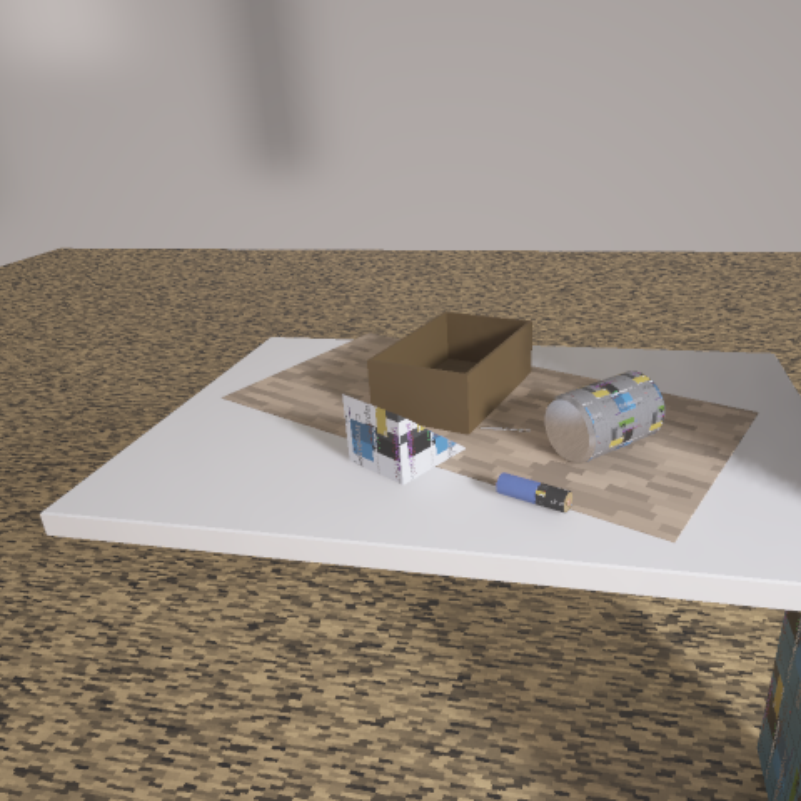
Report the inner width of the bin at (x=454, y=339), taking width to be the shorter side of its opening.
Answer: 4.8 inches
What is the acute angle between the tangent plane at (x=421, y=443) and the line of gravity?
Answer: 0°
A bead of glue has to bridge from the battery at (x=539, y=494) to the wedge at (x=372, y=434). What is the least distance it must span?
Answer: 3.3 inches
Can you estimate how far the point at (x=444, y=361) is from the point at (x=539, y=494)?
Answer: 15.4 inches
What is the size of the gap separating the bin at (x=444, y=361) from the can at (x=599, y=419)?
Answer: 3.5 inches
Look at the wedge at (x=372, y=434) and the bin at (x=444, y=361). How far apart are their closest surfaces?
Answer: 0.3 inches
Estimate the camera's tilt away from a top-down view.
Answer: 66°
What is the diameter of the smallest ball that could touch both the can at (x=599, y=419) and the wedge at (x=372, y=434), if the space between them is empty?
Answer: 3.5 inches
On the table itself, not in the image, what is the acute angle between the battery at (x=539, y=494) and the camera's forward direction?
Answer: 52°
